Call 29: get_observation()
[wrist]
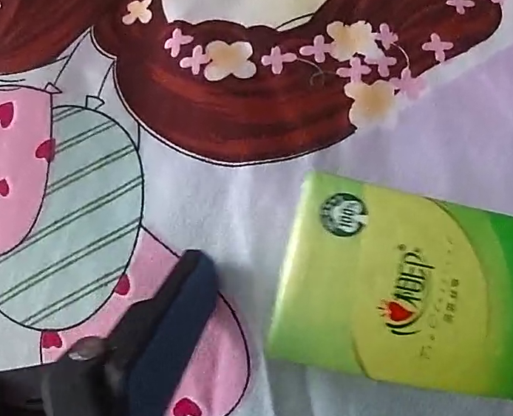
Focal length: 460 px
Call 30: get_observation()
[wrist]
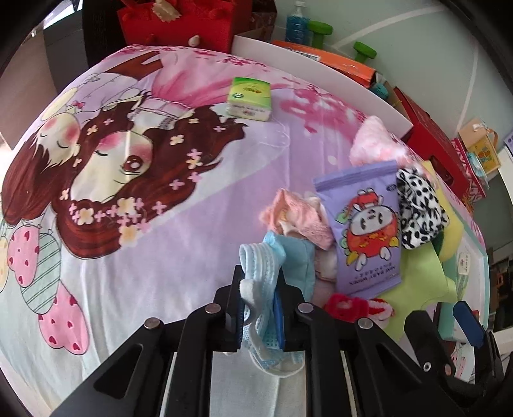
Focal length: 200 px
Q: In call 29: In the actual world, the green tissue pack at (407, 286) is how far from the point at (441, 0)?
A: 4 inches.
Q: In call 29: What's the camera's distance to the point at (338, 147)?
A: 5 inches.
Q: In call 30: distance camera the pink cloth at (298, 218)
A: 5 inches.
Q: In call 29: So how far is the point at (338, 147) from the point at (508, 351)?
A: 3 inches.
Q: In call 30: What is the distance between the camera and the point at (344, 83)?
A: 11 inches.
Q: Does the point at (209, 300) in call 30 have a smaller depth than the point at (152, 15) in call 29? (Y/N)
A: Y.
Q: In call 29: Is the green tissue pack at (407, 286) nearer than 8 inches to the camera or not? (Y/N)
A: Y.
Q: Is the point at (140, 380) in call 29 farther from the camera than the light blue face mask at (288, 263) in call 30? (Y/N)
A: N.
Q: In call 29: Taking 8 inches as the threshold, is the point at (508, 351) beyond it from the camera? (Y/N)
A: N.
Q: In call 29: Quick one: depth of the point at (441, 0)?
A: 5 inches.
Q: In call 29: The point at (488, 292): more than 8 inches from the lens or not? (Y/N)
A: N.
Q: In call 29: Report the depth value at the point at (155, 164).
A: 5 inches.
